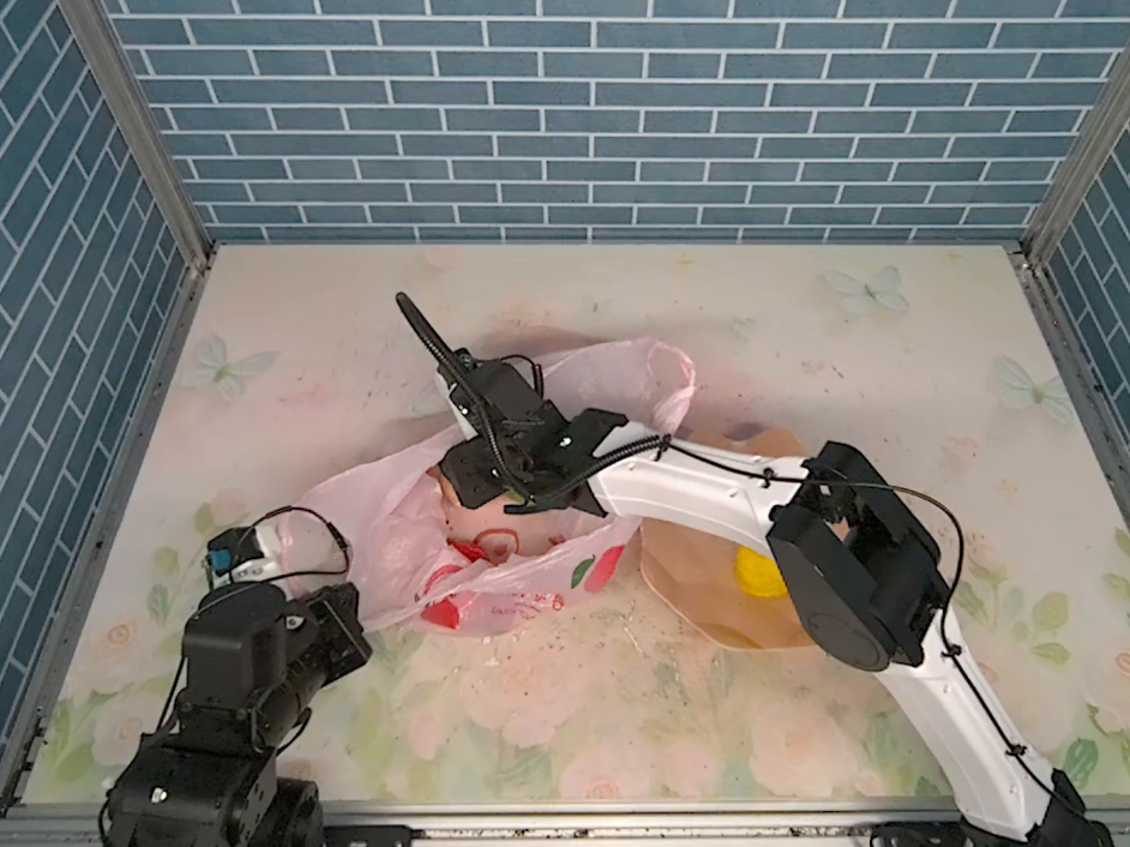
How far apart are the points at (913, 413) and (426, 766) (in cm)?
67.1
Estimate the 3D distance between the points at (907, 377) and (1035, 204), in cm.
34.7
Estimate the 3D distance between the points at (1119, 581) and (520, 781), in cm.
65.3
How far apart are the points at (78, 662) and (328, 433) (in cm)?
33.4
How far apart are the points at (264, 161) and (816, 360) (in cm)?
76.0
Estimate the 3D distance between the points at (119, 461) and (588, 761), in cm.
66.7
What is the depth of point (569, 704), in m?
0.844
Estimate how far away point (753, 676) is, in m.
0.864
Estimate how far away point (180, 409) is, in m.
1.074
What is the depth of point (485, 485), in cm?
86.6
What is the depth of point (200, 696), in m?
0.580
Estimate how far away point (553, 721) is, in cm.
83.4
